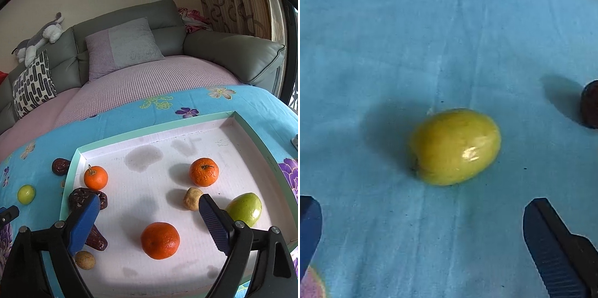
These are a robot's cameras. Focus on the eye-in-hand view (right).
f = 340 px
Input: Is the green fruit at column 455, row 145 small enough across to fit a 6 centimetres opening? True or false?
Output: True.
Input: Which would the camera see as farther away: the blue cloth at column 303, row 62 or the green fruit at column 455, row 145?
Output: blue cloth
